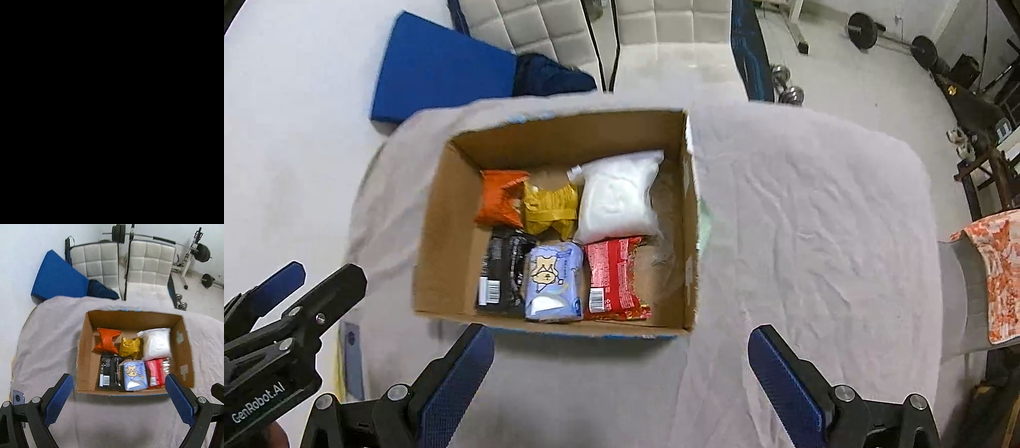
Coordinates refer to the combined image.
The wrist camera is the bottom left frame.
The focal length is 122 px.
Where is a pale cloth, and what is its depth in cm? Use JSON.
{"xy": [44, 334], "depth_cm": 43.2}
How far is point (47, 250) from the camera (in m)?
0.461
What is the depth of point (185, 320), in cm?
49.7
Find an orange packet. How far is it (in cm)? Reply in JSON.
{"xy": [106, 341], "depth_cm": 39.5}
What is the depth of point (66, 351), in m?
0.421
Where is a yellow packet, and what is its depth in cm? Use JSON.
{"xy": [129, 347], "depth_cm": 39.0}
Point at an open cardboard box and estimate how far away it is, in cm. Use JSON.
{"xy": [86, 348], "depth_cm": 38.0}
